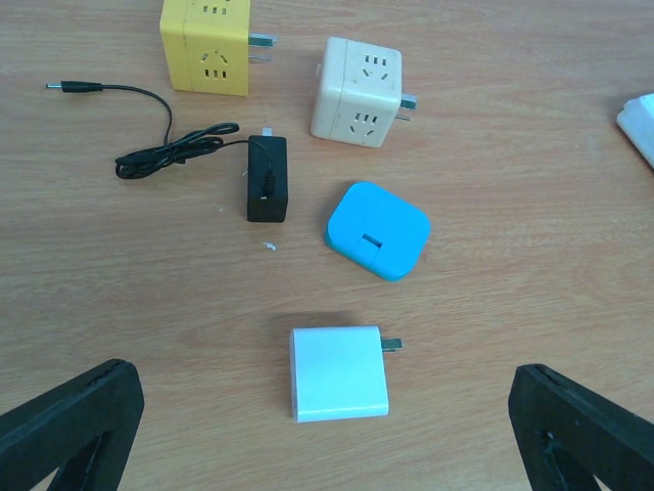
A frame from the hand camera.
> With x set to the yellow cube socket at (206, 41)'s center column, would img[:, x:] contain the blue adapter at (377, 229)'s center? Return JSON.
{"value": "yes"}
> When the wrist drifts left in the image from above the beige cube socket at (357, 78), is it going away from or toward the yellow cube socket at (206, 41)? Return JSON.
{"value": "toward"}
